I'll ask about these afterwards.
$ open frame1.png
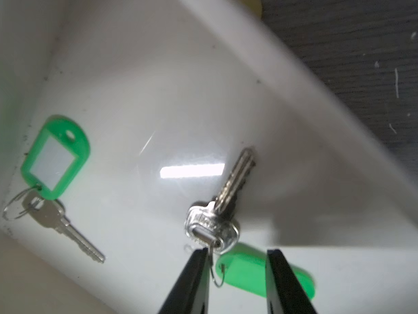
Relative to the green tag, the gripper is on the right.
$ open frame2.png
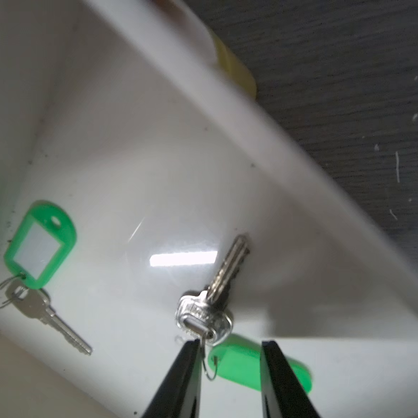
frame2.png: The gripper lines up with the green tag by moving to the left.
